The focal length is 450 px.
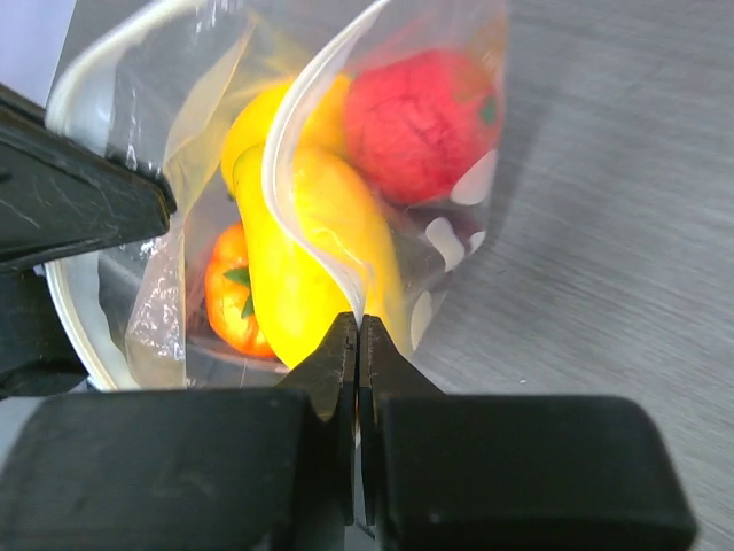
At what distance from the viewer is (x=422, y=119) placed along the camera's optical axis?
181 mm

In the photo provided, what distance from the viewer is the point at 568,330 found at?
283mm

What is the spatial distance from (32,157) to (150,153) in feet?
0.091

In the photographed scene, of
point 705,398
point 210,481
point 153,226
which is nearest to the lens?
point 210,481

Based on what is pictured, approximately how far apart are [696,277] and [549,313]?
0.271 feet

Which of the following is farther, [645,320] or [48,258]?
[645,320]

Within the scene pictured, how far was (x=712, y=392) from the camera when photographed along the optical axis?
0.253 meters

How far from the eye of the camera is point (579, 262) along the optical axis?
0.917ft

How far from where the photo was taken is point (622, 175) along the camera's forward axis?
27.0 cm

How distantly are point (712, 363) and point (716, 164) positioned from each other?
113 millimetres

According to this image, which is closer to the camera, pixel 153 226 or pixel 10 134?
pixel 10 134

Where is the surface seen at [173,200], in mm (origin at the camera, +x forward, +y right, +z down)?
(130, -57, -22)

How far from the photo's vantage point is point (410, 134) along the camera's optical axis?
0.182 metres

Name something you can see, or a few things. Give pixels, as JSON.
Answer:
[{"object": "zip-top bag", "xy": [207, 138]}]

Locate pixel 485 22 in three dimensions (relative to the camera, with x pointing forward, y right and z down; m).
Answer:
(0.297, 0.078, -0.168)

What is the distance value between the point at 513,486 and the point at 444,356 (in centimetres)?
28.9

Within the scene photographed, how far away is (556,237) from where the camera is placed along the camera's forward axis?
0.285 meters

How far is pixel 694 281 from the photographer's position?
0.256 meters
